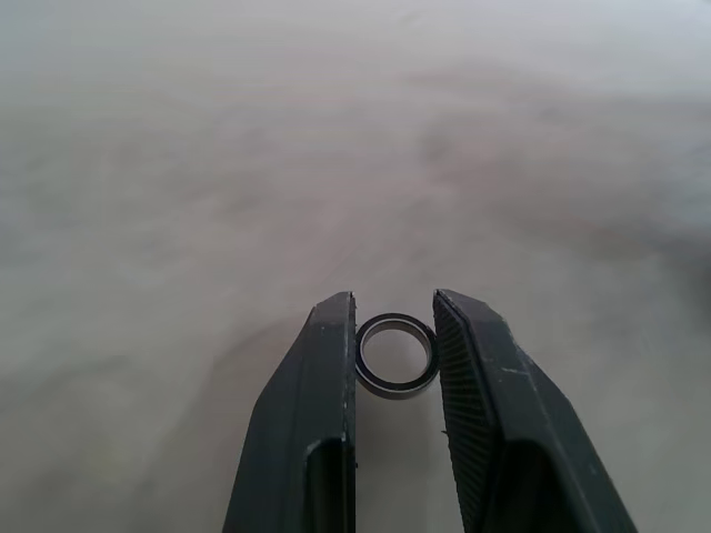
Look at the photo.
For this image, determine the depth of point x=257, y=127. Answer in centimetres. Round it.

Around 18 cm

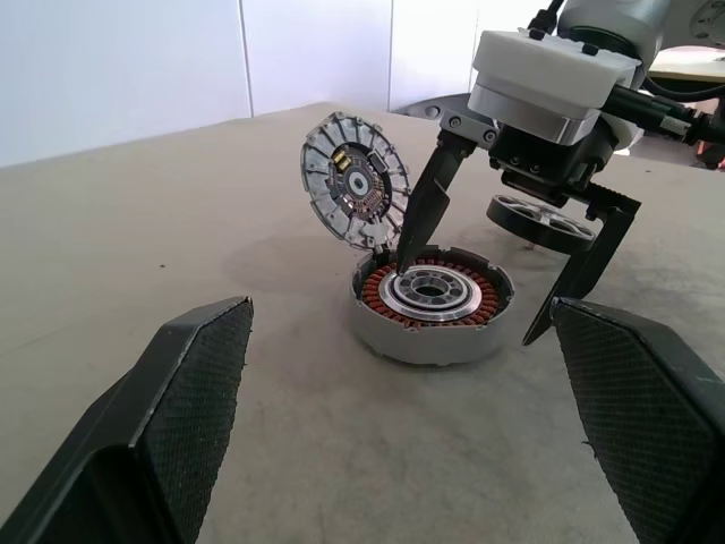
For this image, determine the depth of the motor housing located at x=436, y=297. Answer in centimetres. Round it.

Around 25 cm

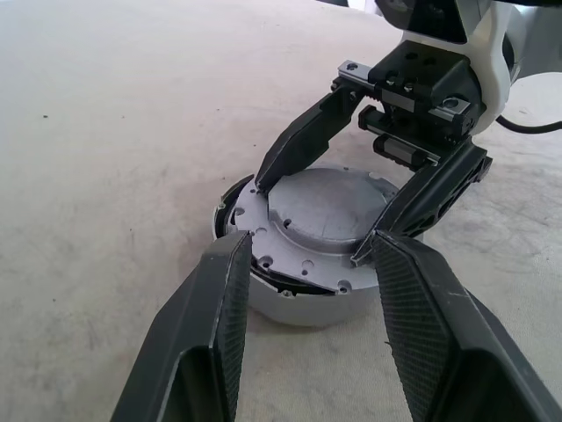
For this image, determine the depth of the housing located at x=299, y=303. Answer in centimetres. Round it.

Around 14 cm

